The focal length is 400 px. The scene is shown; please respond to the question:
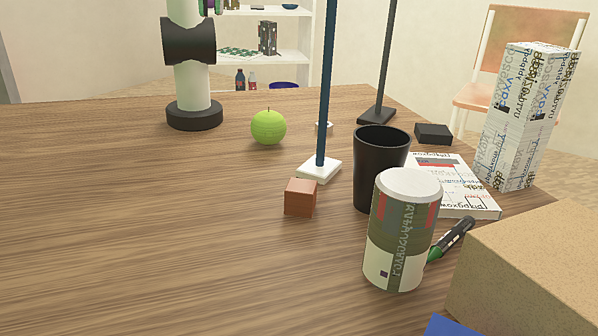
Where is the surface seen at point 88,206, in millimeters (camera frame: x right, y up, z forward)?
(-286, -52, 537)

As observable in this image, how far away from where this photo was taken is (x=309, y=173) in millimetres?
617

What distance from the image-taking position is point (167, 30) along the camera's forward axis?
0.694m

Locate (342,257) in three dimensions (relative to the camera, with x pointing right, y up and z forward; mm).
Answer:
(52, -106, 468)

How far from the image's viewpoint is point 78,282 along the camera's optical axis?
415 mm

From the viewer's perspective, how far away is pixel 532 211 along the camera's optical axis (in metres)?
0.396

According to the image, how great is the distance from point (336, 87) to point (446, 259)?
0.699m

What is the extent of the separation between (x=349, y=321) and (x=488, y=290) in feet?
0.430

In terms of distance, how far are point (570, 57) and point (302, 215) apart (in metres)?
0.419

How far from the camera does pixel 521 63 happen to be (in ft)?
1.814

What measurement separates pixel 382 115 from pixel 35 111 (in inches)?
28.88

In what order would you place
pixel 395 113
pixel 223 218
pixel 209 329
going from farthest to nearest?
pixel 395 113 > pixel 223 218 > pixel 209 329

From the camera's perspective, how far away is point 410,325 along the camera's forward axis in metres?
0.385

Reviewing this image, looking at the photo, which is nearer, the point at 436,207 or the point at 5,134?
the point at 436,207

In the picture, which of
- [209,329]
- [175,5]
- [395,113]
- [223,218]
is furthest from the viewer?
[395,113]

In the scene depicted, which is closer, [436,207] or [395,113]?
[436,207]

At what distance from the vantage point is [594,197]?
2.004m

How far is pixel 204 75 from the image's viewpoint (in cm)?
75.8

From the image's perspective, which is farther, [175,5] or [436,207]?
[175,5]

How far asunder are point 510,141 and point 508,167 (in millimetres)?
40

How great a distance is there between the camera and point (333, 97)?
100.6 centimetres

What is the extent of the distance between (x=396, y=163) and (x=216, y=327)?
28.6cm

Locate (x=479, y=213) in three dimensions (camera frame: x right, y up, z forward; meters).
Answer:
(0.250, -0.063, 0.547)
